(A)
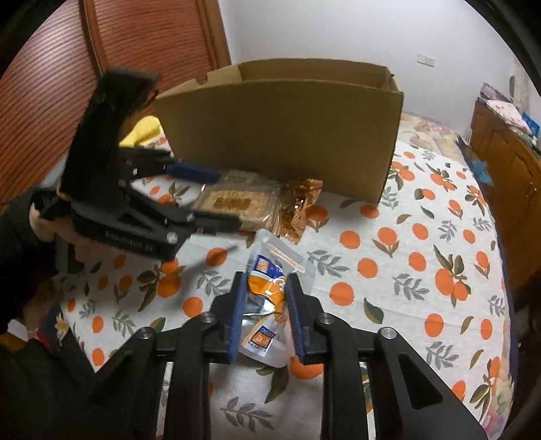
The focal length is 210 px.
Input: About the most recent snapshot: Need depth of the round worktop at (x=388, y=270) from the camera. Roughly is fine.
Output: about 15 cm
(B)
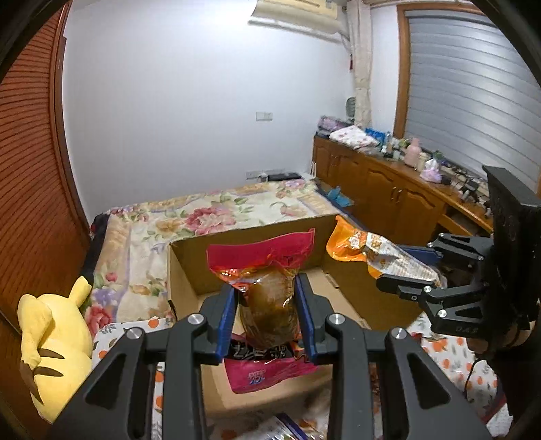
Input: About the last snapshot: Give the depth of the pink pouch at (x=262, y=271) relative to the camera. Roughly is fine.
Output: about 11 cm
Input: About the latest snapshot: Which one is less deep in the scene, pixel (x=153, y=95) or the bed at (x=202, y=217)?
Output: the bed at (x=202, y=217)
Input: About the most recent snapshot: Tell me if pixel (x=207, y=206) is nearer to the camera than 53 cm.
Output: no
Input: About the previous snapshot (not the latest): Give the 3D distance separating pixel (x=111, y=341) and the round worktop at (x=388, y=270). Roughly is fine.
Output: about 26 cm
